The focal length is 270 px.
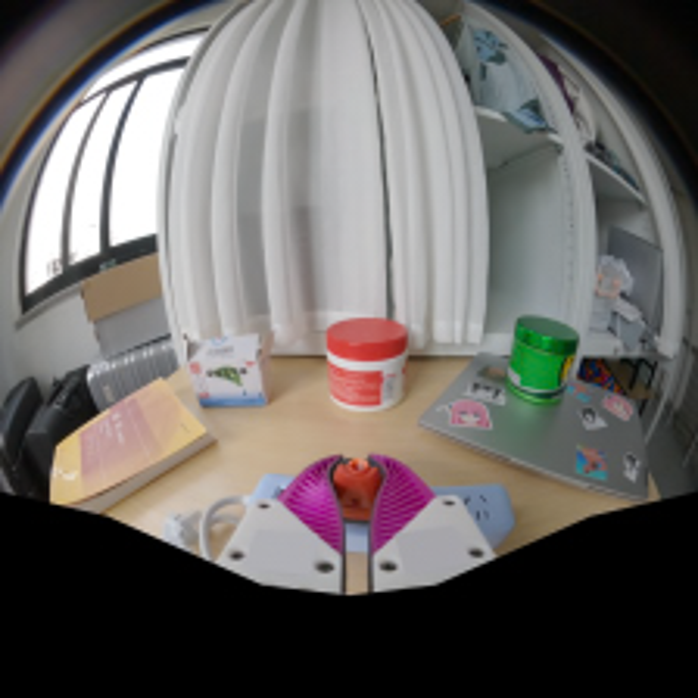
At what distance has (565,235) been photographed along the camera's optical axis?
370mm

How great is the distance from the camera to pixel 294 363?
448mm

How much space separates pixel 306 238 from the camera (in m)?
0.365

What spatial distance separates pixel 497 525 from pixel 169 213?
518 millimetres

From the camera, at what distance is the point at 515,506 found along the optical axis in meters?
0.166

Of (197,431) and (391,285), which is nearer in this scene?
(197,431)

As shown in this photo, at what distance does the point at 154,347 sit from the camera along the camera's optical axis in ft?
1.950

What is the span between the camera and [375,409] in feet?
1.013

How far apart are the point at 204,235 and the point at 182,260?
1.87 inches

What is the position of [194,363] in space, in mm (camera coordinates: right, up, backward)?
(-195, -19, -305)

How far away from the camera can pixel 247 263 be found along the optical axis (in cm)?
36.3

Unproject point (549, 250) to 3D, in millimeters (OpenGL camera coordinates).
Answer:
(442, 215, -448)

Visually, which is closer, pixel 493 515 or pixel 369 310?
pixel 493 515

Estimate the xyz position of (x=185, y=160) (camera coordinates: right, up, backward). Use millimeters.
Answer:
(-241, 276, -267)

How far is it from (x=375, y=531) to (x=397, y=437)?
0.200 meters

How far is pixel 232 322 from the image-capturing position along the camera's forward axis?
368 mm

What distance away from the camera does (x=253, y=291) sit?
14.92 inches

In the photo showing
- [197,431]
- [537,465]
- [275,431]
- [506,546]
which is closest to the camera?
[506,546]

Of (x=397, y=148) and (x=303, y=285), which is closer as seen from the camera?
(x=397, y=148)

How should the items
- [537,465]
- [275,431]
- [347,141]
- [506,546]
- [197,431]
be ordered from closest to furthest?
1. [506,546]
2. [537,465]
3. [197,431]
4. [275,431]
5. [347,141]

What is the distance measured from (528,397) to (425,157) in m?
0.329

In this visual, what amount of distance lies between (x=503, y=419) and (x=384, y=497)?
0.716ft

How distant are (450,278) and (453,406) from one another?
16.4 centimetres
